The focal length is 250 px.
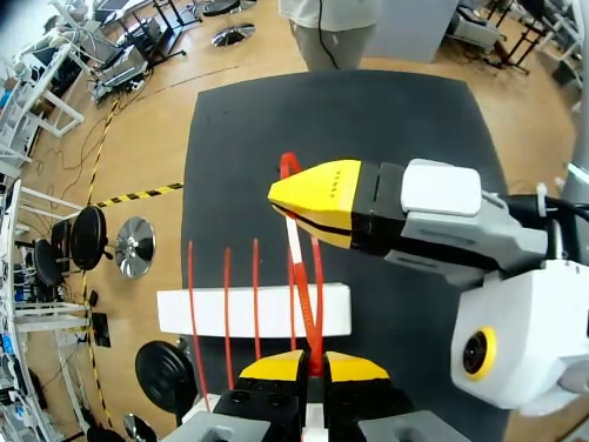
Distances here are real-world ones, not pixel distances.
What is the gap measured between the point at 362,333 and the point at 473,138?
0.477 meters

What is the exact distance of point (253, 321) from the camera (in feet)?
0.976

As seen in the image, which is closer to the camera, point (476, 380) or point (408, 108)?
point (476, 380)

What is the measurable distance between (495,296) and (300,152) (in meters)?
0.418

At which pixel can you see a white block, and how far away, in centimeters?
(241, 312), 30.2 centimeters

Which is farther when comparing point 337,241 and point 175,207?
point 175,207

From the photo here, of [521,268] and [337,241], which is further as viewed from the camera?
[337,241]

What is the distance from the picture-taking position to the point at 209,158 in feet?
1.583

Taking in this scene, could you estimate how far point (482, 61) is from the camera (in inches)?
53.76

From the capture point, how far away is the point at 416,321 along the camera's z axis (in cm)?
36.8

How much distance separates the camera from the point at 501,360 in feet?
0.209

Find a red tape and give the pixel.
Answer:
[300,263]

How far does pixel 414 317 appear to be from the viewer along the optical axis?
370mm

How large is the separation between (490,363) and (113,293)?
1847 millimetres

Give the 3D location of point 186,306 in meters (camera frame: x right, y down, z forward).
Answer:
(-0.155, 0.115, 0.312)

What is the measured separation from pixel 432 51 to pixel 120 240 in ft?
7.910

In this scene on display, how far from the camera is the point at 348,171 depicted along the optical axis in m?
0.103

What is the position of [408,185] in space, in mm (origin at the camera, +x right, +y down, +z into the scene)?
(43, -14, 87)

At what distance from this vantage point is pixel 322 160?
0.451 metres
